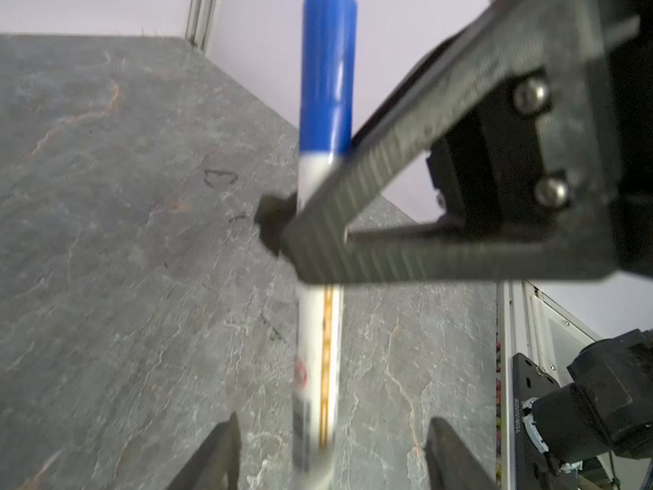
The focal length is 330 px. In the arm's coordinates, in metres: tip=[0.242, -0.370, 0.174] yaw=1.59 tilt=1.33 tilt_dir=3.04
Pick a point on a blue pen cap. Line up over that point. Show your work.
Blue pen cap: pixel (329, 66)
Where the gripper would land: (321, 445)
Error right in the picture ≈ -0.031 m (as if seen from straight overhead; perspective puts the point's pixel right of the landing spot)
Error up in the picture ≈ 0.051 m
Picture right, in the arm's axes = (cos(yaw), sin(yaw)) = (cos(1.59), sin(1.59)) = (-0.019, 1.000)
Picture up, in the arm's axes = (-sin(yaw), cos(yaw)) = (-1.000, -0.019)
Move = error right * picture right + error up * picture up = -0.031 * (-0.019, 1.000) + 0.051 * (-1.000, -0.019) = (-0.050, -0.032) m
Goal = tip + move = (0.242, -0.370) + (-0.050, -0.032) = (0.192, -0.402) m
Length of the move = sqrt((-0.050)^2 + (-0.032)^2) = 0.059 m
Lined up before the move (within 0.02 m)? 0.059 >= 0.02, so no
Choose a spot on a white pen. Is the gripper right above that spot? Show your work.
White pen: pixel (319, 320)
Where the gripper would land: (321, 445)
Error right in the picture ≈ -0.013 m
Error up in the picture ≈ 0.019 m
Picture right, in the arm's axes = (cos(yaw), sin(yaw)) = (cos(1.59), sin(1.59)) = (-0.019, 1.000)
Picture up, in the arm's axes = (-sin(yaw), cos(yaw)) = (-1.000, -0.019)
Move = error right * picture right + error up * picture up = -0.013 * (-0.019, 1.000) + 0.019 * (-1.000, -0.019) = (-0.019, -0.013) m
Goal = tip + move = (0.242, -0.370) + (-0.019, -0.013) = (0.223, -0.383) m
Length of the move = sqrt((-0.019)^2 + (-0.013)^2) = 0.023 m
Lined up (within 0.02 m)? 0.023 >= 0.02, so no
